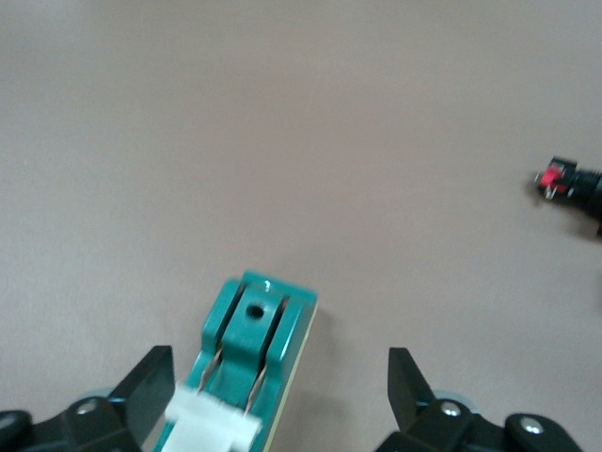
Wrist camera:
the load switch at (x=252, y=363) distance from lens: 16.4 cm.
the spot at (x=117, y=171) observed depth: 28.2 cm.
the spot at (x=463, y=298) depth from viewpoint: 22.1 cm.
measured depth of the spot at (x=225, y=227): 25.2 cm.
